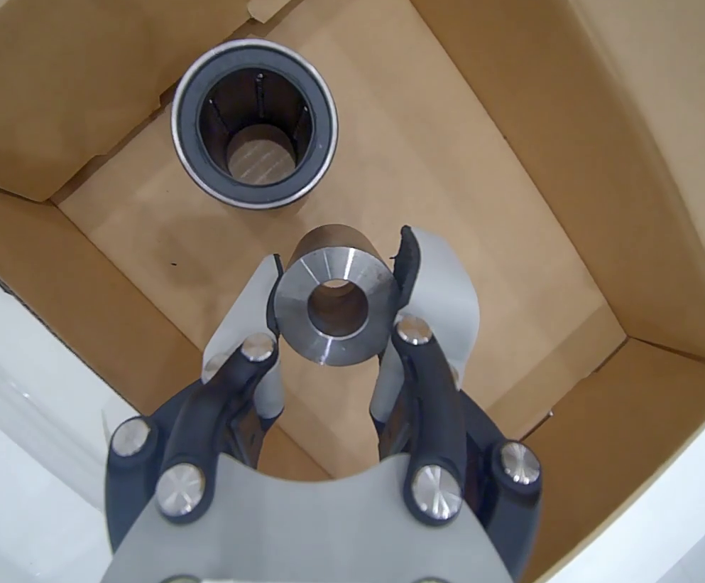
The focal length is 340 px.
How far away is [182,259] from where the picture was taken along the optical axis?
165 millimetres

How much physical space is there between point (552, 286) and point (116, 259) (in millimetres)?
242

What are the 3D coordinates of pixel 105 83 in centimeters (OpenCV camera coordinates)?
(-9.9, -8.2, 11.7)

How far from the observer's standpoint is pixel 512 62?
13.7 cm

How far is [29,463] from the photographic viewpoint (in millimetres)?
175

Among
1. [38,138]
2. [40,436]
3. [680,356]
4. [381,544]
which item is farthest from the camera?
[680,356]

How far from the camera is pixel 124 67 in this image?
11.6 cm

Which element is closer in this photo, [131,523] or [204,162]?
[131,523]

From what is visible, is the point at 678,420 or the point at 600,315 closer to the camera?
the point at 678,420

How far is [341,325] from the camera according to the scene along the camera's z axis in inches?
4.44

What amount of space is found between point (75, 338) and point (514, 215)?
0.212m

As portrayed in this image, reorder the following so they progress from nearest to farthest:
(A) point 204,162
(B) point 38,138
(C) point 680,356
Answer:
1. (A) point 204,162
2. (B) point 38,138
3. (C) point 680,356

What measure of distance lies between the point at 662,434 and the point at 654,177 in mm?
134

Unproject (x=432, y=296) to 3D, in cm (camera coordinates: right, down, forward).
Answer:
(2.2, 0.1, 10.0)

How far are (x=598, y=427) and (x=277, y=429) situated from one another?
0.185 meters

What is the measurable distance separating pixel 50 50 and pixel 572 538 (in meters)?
0.303

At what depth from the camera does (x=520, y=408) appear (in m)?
0.227

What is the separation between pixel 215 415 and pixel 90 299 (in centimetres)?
10.0

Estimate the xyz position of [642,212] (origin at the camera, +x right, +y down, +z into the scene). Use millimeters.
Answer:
(126, -34, 148)

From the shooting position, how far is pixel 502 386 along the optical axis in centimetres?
22.0

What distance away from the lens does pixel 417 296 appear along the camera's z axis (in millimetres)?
99

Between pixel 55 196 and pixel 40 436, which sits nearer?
pixel 55 196

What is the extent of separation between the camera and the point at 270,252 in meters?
0.172
